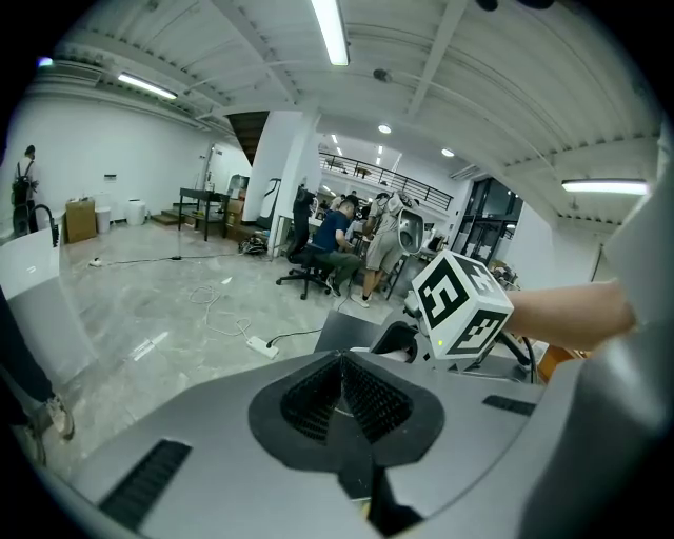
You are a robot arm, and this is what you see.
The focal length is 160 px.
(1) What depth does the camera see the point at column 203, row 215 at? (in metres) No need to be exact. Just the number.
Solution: 2.5
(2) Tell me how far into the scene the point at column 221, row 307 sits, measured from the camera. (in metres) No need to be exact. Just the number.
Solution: 1.2
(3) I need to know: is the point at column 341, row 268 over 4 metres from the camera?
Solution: no
